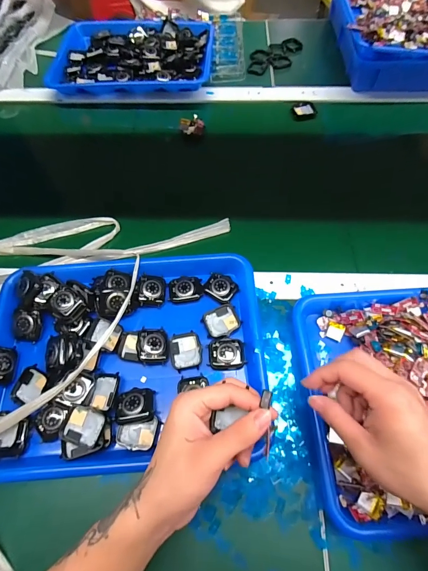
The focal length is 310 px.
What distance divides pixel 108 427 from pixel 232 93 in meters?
0.633

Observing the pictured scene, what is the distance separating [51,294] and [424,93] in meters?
0.776

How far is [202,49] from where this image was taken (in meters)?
0.647

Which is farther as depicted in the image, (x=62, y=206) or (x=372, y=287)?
(x=62, y=206)

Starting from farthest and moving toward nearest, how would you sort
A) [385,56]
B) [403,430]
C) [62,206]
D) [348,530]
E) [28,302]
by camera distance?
[62,206], [385,56], [28,302], [348,530], [403,430]

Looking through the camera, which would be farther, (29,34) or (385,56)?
(29,34)

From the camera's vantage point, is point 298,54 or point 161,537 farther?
point 298,54

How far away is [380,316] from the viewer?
38.4cm

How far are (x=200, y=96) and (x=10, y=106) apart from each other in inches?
16.56

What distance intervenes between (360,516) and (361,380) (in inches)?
6.08

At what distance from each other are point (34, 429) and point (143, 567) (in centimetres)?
18.6

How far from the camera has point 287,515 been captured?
317 mm

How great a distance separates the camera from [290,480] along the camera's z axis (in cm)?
33.3

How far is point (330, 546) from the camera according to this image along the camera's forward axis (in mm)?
307

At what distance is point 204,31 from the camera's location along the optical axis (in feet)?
2.130

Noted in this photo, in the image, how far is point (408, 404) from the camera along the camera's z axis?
0.764 ft

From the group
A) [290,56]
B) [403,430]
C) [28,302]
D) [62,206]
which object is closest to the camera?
[403,430]

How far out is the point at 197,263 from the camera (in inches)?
16.96

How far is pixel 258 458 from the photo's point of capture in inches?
13.08

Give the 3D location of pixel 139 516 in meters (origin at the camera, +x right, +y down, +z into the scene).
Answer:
(-0.055, 0.170, 0.227)

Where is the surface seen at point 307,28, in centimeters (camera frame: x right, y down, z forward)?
(21.9, -60.3, 72.5)

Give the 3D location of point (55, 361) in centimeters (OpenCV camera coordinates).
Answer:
(-18.6, 8.9, 36.2)

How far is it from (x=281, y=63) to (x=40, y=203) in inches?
37.57
